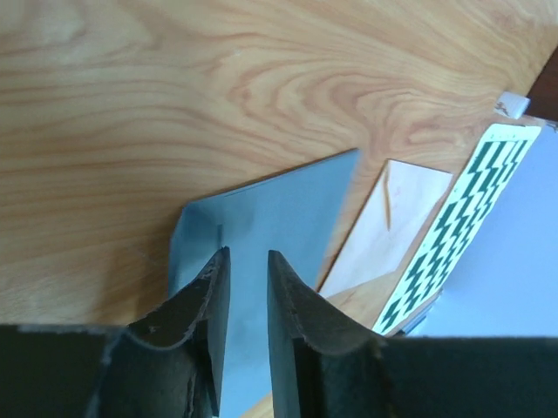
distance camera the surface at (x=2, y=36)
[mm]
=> In camera coordinates, the surface at (x=2, y=36) has a depth of 70 millimeters.
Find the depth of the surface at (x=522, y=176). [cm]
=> From the lens, the surface at (x=522, y=176) is about 74.4 centimeters away.
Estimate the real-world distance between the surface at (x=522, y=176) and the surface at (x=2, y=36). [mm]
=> Taking depth into account, the surface at (x=522, y=176) and the surface at (x=2, y=36) are 849 millimeters apart.
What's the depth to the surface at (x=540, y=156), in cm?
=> The distance between the lens and the surface at (x=540, y=156) is 72.3 centimeters.
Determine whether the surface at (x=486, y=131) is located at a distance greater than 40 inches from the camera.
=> no
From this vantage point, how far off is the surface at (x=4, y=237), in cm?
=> Relative to the camera, the surface at (x=4, y=237) sits at a depth of 9.0 centimeters.
